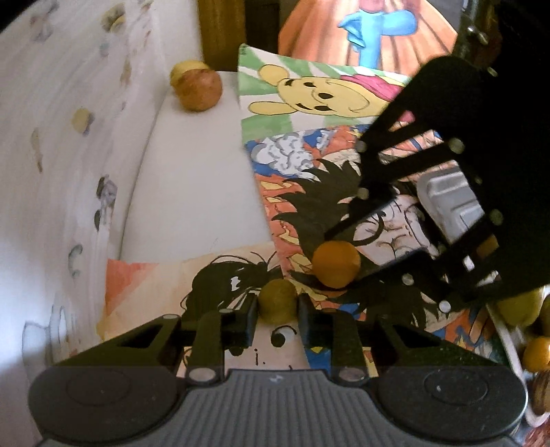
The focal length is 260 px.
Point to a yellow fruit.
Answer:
(186, 69)

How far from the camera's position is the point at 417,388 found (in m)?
0.046

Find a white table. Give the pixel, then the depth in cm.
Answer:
[193, 179], 23.4 cm

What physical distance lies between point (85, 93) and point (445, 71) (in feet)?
0.653

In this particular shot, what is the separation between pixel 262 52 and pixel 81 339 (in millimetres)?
466

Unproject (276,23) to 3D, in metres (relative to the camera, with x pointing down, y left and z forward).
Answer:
(-0.528, 0.001, 0.460)

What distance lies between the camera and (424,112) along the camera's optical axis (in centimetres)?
10.3

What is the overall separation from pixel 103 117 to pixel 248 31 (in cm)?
55.0

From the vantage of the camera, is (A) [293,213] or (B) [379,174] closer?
(B) [379,174]

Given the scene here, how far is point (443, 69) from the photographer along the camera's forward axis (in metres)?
0.086

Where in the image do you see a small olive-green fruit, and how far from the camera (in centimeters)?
(277, 300), 15.1 centimeters

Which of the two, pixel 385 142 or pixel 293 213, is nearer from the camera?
pixel 385 142

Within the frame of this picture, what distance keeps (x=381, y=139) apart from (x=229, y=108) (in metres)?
0.253

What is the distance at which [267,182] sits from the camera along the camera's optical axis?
0.752 feet

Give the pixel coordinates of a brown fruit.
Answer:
(200, 90)

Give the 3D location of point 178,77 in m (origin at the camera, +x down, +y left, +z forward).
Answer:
(-0.226, 0.138, 0.284)

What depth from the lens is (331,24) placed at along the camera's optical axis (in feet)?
1.545

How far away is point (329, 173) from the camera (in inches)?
9.45

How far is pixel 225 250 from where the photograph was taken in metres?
0.192

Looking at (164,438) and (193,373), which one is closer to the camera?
(164,438)

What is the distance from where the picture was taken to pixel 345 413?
0.043m
